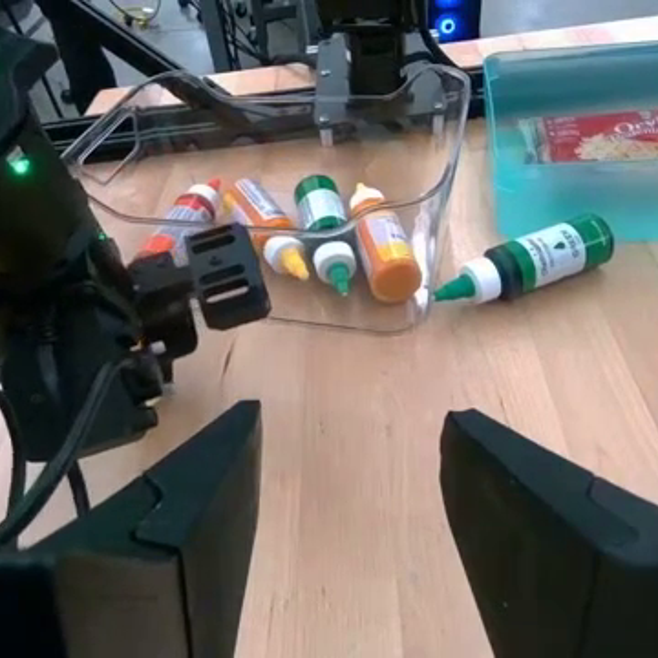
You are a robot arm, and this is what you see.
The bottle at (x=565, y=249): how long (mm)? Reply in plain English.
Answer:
I'd put the bottle at (x=565, y=249) at 121mm.
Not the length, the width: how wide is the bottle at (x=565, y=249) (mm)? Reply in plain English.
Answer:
Around 33mm, I'd say.
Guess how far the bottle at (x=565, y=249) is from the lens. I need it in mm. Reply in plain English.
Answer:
373mm, roughly.
